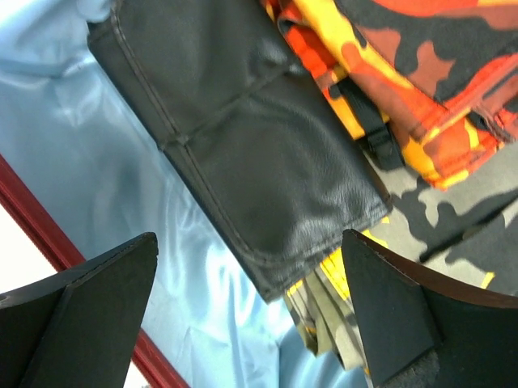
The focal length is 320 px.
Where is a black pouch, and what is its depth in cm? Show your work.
Pixel: (211, 78)
Edge pixels: (174, 165), (307, 72)
Apparent size = √((307 - 174)² + (165 - 72)²) = 162 px
Real size ≈ 10.9 cm
Distance from the camera = focal length × real size / apparent size = 320 × 10.9 / 162 = 21.5 cm
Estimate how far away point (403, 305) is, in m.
0.085
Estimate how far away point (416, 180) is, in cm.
24.9
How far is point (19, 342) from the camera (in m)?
0.064
